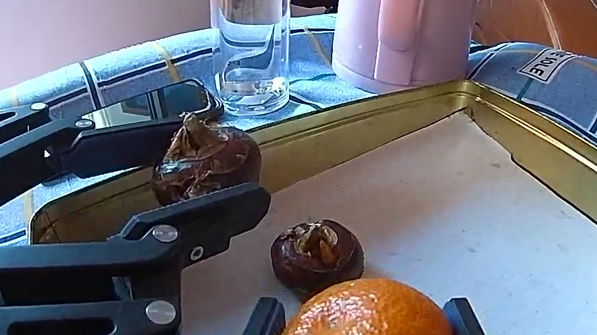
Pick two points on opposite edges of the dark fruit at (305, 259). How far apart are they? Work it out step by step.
True size ≈ 3.9 cm
Endpoints: (273, 271), (357, 240)
Size in the image = √((357 - 273)² + (271 - 240)²) = 90 px
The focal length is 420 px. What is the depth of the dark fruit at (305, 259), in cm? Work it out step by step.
Distance from the camera = focal length · true size / size in the image = 420 · 3.9 / 90 = 18.2 cm
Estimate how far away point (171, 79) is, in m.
0.345
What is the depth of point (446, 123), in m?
0.290
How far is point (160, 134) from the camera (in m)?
0.152
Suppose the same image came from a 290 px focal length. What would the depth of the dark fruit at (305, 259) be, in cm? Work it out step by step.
Distance from the camera = focal length · true size / size in the image = 290 · 3.9 / 90 = 12.6 cm
